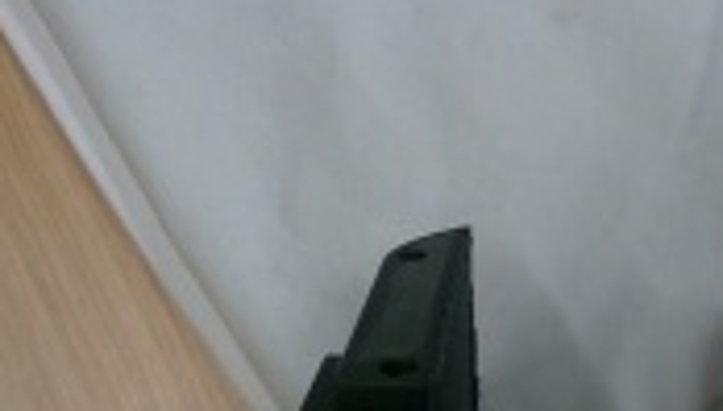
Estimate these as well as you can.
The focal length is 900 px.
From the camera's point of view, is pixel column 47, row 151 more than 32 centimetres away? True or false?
false
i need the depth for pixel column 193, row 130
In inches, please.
Close to 5.9 inches.
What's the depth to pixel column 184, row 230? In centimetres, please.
Somewhere near 14.1 centimetres.
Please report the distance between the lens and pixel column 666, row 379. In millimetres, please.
Approximately 117 millimetres.
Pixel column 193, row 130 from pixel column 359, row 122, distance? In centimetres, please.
2.6 centimetres
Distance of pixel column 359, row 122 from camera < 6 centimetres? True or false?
false
